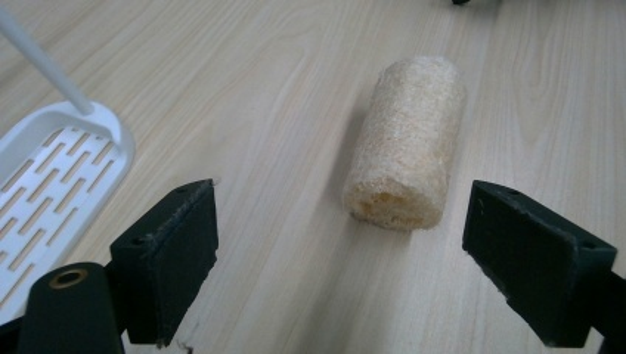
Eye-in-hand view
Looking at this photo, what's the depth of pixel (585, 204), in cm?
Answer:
18.2 centimetres.
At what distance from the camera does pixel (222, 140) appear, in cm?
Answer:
19.6 centimetres.
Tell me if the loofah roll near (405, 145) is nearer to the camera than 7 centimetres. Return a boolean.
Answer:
False
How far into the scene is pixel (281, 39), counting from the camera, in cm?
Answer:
23.8 centimetres.
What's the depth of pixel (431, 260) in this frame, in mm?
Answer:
165 millimetres.
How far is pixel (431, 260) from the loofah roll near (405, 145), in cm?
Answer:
6.6 centimetres.
